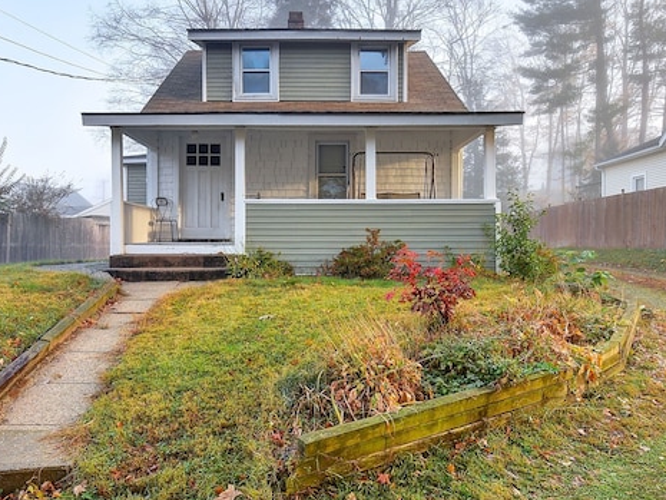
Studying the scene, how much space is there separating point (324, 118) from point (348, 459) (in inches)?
280

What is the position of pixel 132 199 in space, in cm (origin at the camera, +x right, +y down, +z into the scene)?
(-594, -148, 1438)

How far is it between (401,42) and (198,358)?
9.39 m

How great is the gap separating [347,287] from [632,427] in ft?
14.0

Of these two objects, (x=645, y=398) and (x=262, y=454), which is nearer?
(x=262, y=454)

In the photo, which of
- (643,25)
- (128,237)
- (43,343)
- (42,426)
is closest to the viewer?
(42,426)

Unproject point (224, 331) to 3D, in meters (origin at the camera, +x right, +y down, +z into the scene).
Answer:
(-1.07, 0.80, 4.84)

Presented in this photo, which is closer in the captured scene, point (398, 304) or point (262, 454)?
point (262, 454)

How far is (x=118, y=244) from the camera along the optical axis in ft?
29.0

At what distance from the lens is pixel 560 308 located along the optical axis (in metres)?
4.81

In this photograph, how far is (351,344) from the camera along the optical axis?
3495mm

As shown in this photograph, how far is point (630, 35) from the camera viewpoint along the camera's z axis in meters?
31.2

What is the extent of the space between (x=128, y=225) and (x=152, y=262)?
108 centimetres

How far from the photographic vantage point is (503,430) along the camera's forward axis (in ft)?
10.5

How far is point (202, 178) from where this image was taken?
1105cm

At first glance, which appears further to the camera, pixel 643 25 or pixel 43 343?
pixel 643 25

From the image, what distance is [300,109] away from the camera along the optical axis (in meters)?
9.58

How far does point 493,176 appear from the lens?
934 cm

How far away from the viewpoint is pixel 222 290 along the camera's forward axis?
22.4 feet

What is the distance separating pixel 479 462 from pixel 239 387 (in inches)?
65.4

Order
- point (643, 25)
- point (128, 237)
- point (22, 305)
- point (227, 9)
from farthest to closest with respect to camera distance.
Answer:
point (643, 25) > point (227, 9) > point (128, 237) > point (22, 305)

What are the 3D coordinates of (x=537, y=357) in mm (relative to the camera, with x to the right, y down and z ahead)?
(1444, 762, 3658)

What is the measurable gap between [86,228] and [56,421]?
57.5 ft
